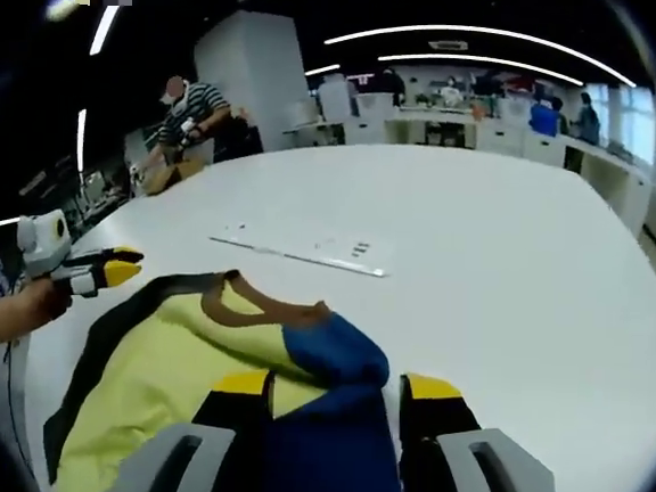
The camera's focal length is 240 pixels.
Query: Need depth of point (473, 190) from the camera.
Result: 13.5 in
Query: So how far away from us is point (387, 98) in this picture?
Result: 69.1 in
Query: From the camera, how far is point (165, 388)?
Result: 5.1 in
